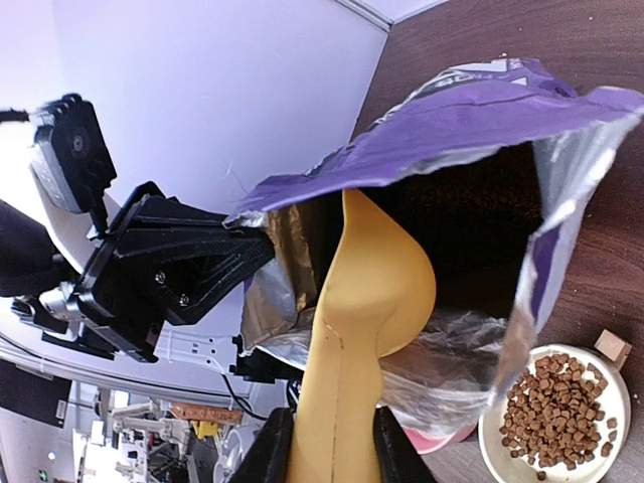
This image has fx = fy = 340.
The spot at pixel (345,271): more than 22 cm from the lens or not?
no
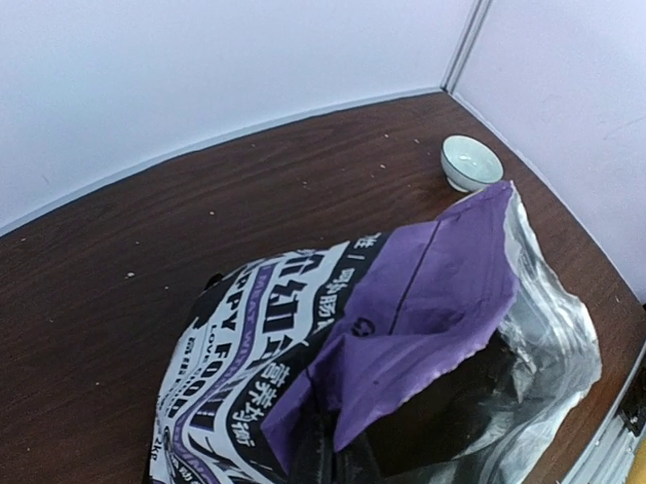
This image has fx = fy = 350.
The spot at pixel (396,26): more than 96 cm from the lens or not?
no
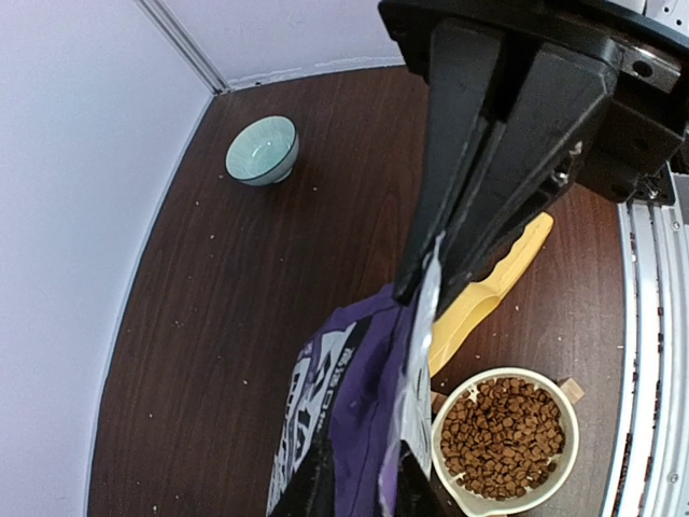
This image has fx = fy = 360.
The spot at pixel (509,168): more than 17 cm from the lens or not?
no
